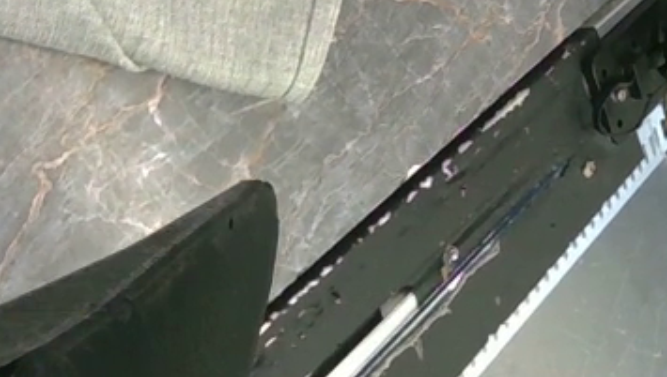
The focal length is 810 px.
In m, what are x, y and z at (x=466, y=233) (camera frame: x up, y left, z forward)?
(-0.026, -0.078, 0.469)

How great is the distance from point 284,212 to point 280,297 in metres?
0.040

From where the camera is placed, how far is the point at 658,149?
0.576 meters

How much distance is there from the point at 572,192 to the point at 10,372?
0.476 meters

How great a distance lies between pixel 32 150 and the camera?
32.6 cm

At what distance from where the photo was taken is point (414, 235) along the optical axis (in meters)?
0.445

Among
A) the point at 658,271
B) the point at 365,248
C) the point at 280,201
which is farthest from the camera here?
the point at 658,271

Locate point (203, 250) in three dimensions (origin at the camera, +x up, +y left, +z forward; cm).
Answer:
(-0.8, 1.7, 11.8)

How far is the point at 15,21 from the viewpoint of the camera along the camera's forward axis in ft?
0.961

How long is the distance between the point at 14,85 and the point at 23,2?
1.53 inches

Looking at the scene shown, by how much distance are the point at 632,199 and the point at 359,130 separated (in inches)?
10.01

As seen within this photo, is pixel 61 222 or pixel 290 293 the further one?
pixel 290 293

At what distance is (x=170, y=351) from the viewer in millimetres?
108

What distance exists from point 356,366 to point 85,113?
0.619 ft

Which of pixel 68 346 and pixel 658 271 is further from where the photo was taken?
pixel 658 271

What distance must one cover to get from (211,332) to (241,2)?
0.236 m

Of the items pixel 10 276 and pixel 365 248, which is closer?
pixel 10 276

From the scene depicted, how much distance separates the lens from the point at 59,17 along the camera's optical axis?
0.297 metres

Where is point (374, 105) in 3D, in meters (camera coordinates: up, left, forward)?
(0.042, -0.022, 0.414)

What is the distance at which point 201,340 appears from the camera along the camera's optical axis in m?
0.118

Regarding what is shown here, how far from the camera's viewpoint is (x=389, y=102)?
0.421 metres

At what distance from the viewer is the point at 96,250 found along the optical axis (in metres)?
0.346

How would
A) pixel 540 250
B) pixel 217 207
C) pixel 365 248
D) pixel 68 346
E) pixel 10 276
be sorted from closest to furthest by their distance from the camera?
pixel 68 346 < pixel 217 207 < pixel 10 276 < pixel 365 248 < pixel 540 250
